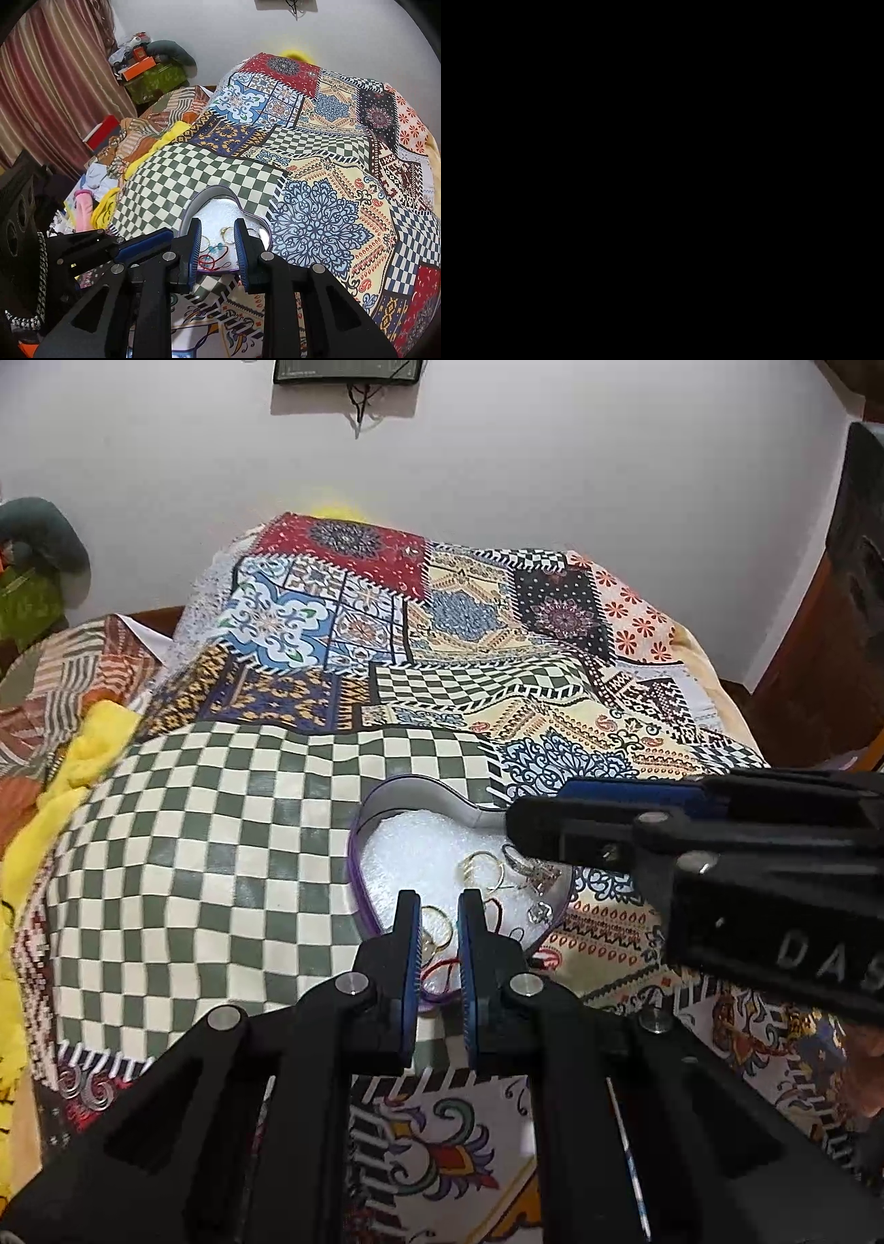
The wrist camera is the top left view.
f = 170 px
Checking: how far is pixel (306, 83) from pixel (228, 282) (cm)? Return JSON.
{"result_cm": 54.2}
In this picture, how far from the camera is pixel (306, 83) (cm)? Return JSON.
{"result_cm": 40.0}
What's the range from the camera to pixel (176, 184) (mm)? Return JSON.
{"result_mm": 245}
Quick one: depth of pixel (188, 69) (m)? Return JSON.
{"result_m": 1.413}
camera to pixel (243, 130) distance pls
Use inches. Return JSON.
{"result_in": 12.9}
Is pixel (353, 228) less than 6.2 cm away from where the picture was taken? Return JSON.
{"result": false}
